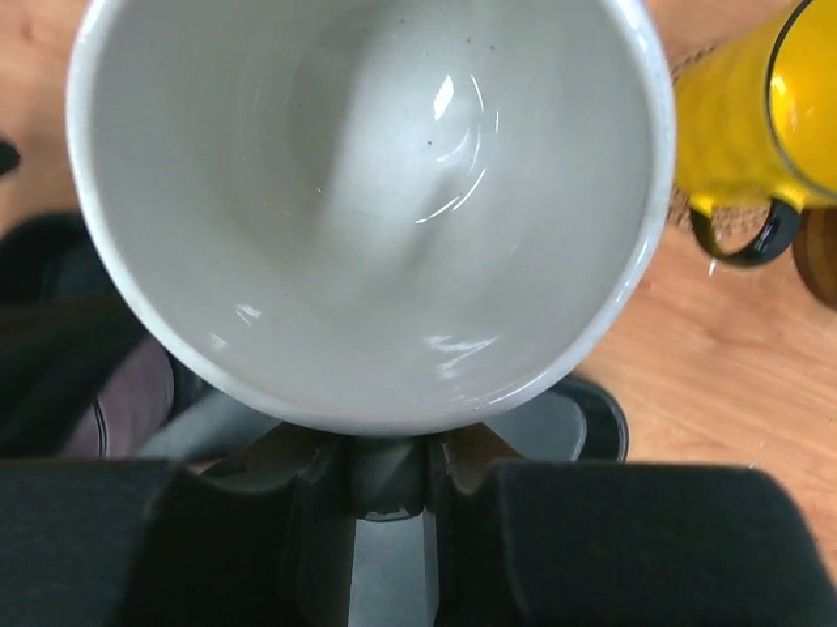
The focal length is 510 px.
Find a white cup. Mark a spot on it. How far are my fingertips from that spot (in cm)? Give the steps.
Where the fingertips would meet: pixel (392, 377), depth ~ 14.9 cm
White cup: pixel (382, 212), depth ~ 13.8 cm
Forward = object depth - fingertip depth = 13.8 - 14.9 = -1.1 cm
Right of the fingertips ~ -0.2 cm
Down from the fingertips ~ -4.6 cm
Straight-line distance = sqrt(forward**2 + right**2 + down**2) = sqrt((-1.1)**2 + (-0.2)**2 + (-4.6)**2) = 4.7 cm
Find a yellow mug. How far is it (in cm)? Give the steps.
Position in the image: (756, 101)
Edge pixels: (755, 29), (755, 264)
Size in pixels = 264 - 29 = 235 px
True size ~ 9.9 cm
Depth = focal length * true size / size in pixels = 510 * 9.9 / 235 = 21.5 cm
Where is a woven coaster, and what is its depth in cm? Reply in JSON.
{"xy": [736, 222], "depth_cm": 29.2}
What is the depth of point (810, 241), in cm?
29.3
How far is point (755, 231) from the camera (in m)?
0.297
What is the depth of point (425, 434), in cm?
9.1
